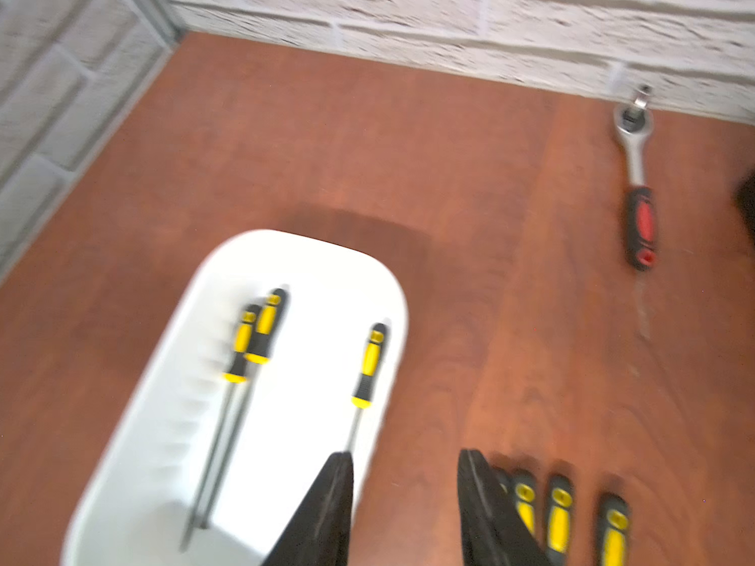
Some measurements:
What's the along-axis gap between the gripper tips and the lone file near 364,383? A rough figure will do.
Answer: 14 cm
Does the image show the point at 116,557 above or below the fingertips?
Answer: Below
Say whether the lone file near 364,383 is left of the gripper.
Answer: Yes
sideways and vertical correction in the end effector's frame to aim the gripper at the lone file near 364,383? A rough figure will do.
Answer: Left by 4 cm, down by 9 cm
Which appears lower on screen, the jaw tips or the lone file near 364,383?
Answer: The jaw tips
